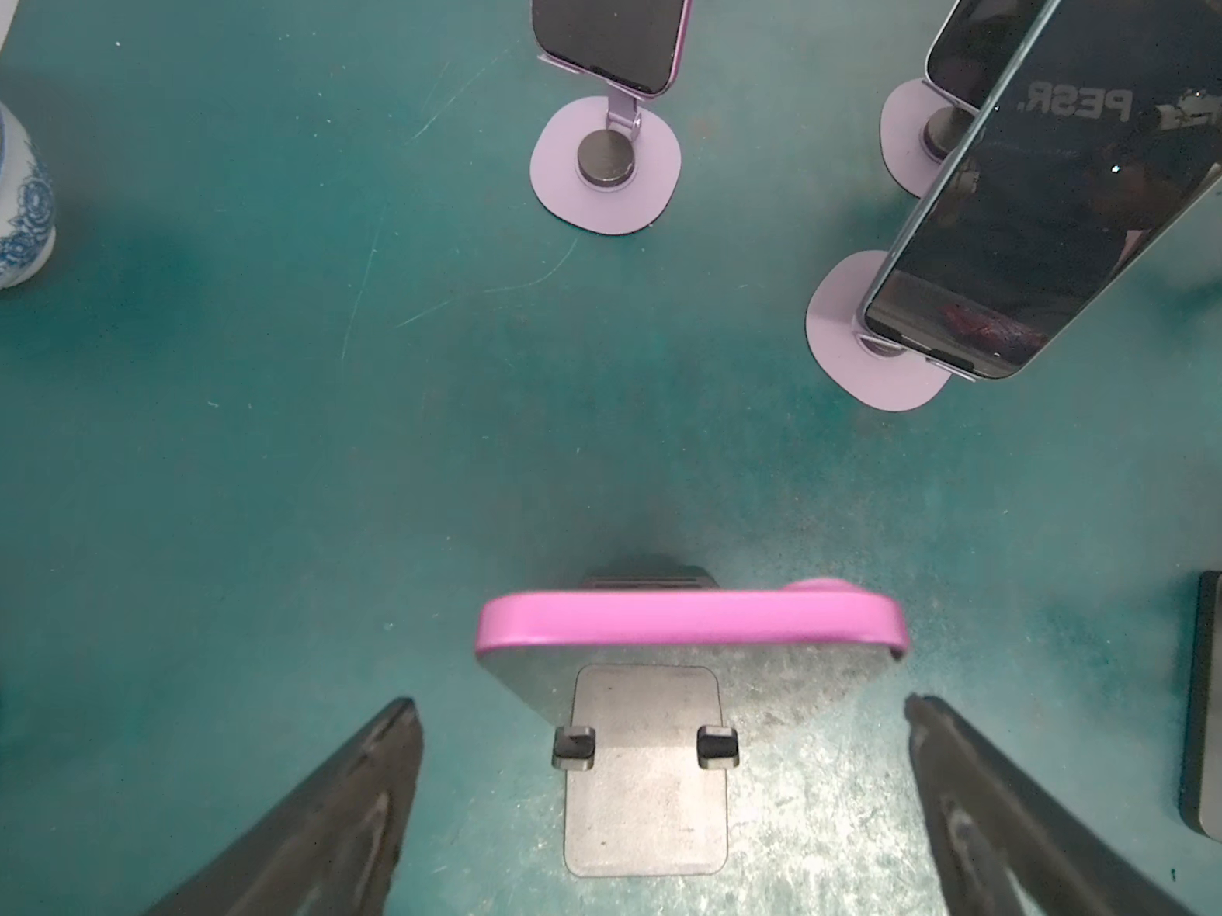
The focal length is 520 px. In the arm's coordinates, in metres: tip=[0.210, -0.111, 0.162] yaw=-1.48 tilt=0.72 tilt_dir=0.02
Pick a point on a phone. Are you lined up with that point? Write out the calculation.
Phone: pixel (690, 624)
Going straight down, the gripper lands at: (645, 639)
Offset right in the image ≈ 0.003 m
Offset up in the image ≈ 0.019 m
Image right, in the arm's axes = (cos(yaw), sin(yaw)) = (cos(-1.48), sin(-1.48)) = (0.091, -0.996)
Image up, in the arm's axes = (-sin(yaw), cos(yaw)) = (0.996, 0.091)
Move = offset right × image right + offset up × image up = 0.003 × (0.091, -0.996) + 0.019 × (0.996, 0.091) = (0.019, -0.001) m
New position = tip + move = (0.210, -0.111) + (0.019, -0.001) = (0.229, -0.112) m
Distance to move = √(0.019² + (-0.001)²) = 0.019 m
Lined up (within 0.02 m)? 0.019 < 0.02, so yes
